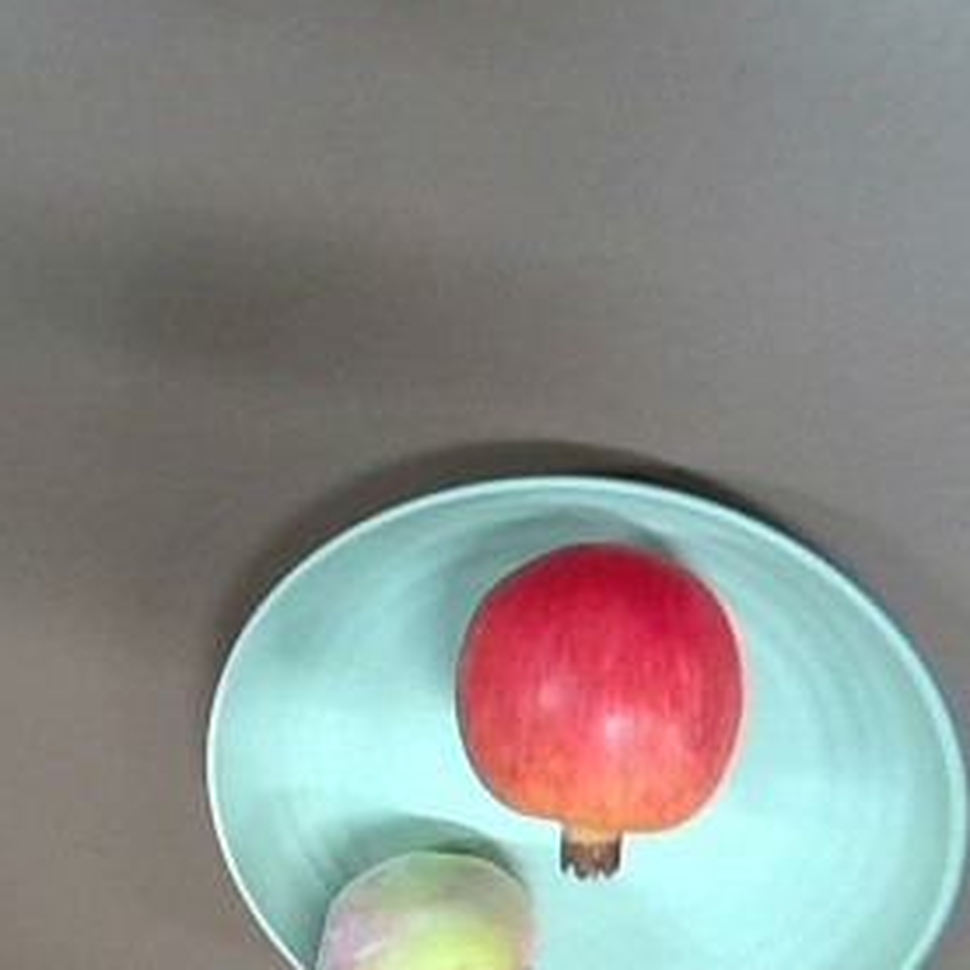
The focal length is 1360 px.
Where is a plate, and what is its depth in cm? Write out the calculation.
Pixel: (796, 898)
Endpoints: (260, 603), (922, 955)
Size in pixels = sqrt((922 - 260)**2 + (955 - 603)**2) = 750 px
Real size ~ 22.1 cm
Depth = focal length * real size / size in pixels = 1360 * 22.1 / 750 = 40.1 cm
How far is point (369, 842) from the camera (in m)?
0.450
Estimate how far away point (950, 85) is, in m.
0.324
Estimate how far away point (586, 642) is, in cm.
33.1
